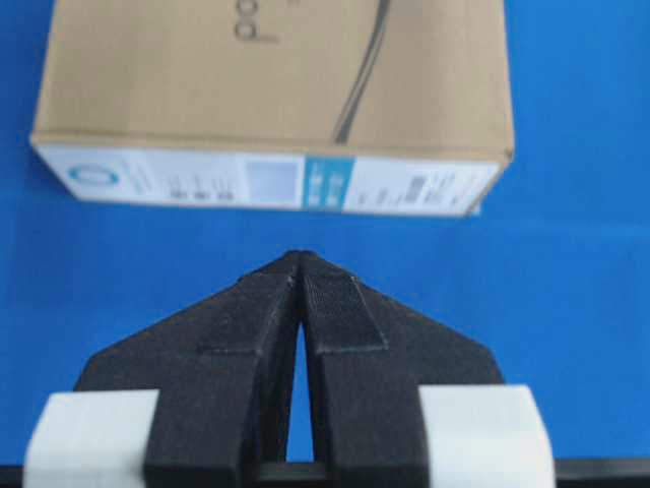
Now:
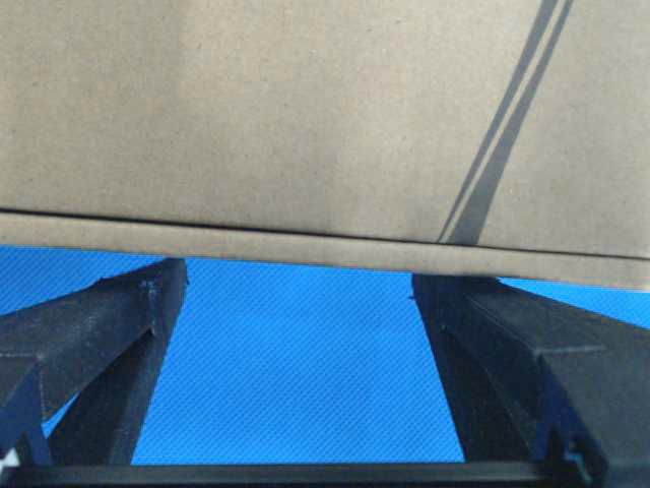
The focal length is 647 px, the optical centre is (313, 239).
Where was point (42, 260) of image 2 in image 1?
[130, 218]
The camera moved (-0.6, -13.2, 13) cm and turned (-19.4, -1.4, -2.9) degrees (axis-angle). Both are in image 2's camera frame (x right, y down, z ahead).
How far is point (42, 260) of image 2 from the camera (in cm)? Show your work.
Match in image 1: (130, 218)
Lens distortion: small
Corrected for the turn = (130, 218) rotated by (19.4, 1.4, 2.9) degrees = (141, -22)
Parallax in y = -22 - 260 = -282 px
Pixels from centre = -22 - 239 = -261 px
Depth = (focal length * move down - pixels from centre * move ahead) / parallax = (647 * (-13.2) - (-261) * 13) / (-282) = (-8540.4 - (-3393)) / (-282) = -5147.4 / (-282) = 18.3 cm
